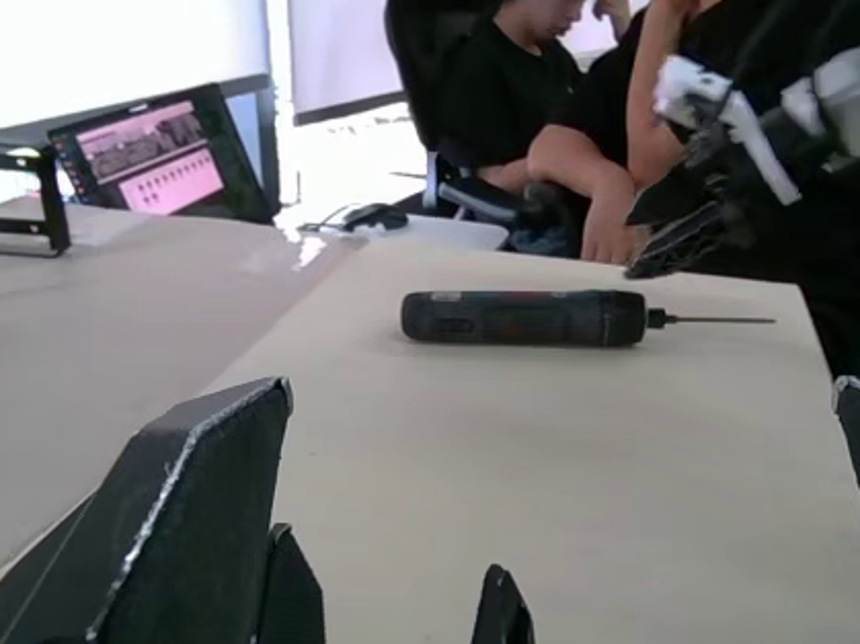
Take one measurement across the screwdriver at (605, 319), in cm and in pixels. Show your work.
Actual size ≈ 28.9 cm
Opposite edges: (403, 319), (774, 319)
Apparent size = 774 − 403 = 371 px
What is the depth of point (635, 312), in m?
0.57
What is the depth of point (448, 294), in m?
0.58
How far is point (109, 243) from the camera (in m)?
0.73
